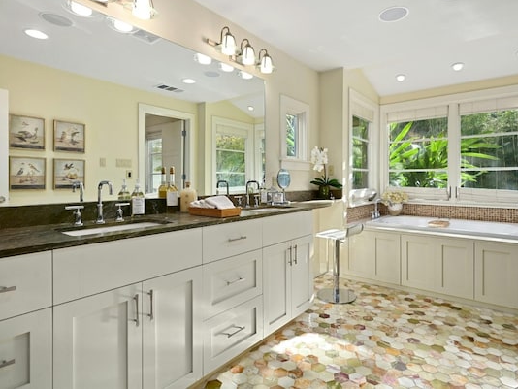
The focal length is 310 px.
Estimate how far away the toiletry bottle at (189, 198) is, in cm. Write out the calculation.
Endpoints: (186, 181), (187, 211)
Physical span ~ 21.7 cm
Apparent span = sqrt((187 - 186)**2 + (211 - 181)**2) = 30 px
Depth = focal length * physical span / apparent span = 310 * 21.7 / 30 = 224.2 cm
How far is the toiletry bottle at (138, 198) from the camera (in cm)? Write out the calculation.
Endpoints: (137, 182), (137, 215)
Physical span ~ 21.6 cm
Apparent span = 215 - 182 = 33 px
Depth = focal length * physical span / apparent span = 310 * 21.6 / 33 = 202.9 cm
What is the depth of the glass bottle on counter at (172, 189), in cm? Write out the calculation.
Endpoints: (172, 166), (171, 211)
Physical span ~ 32.6 cm
Apparent span = sqrt((172 - 171)**2 + (211 - 166)**2) = 45 px
Depth = focal length * physical span / apparent span = 310 * 32.6 / 45 = 224.6 cm
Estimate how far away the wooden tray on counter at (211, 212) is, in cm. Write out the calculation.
Endpoints: (188, 212), (240, 212)
Physical span ~ 34.2 cm
Apparent span = 240 - 188 = 52 px
Depth = focal length * physical span / apparent span = 310 * 34.2 / 52 = 203.9 cm
